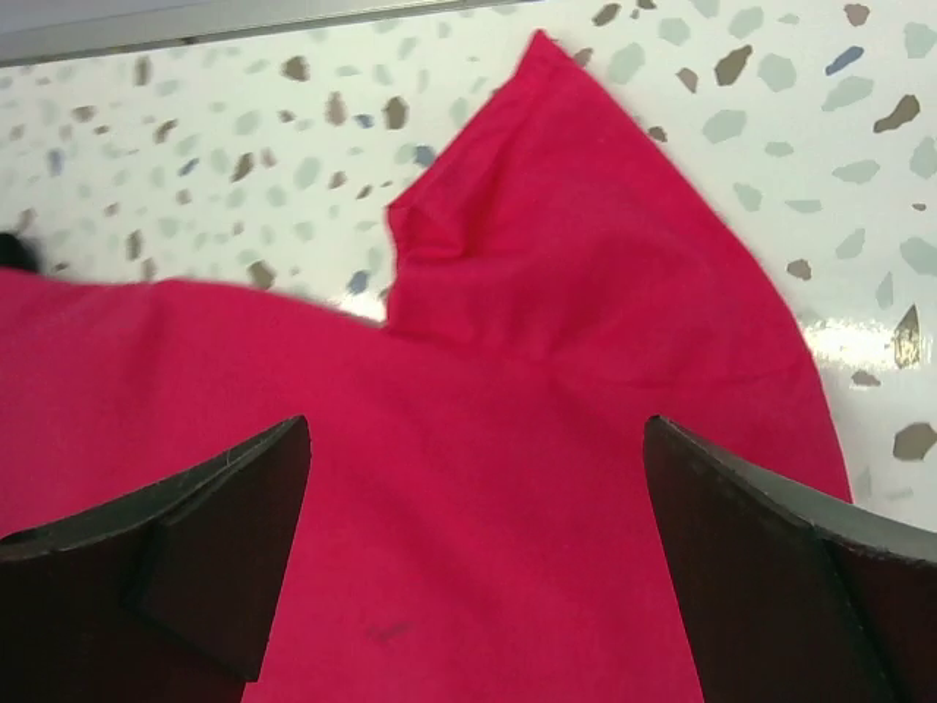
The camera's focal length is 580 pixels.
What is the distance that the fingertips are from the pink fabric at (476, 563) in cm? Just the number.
18.7

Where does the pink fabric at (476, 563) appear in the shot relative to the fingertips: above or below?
below

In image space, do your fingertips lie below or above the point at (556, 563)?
above

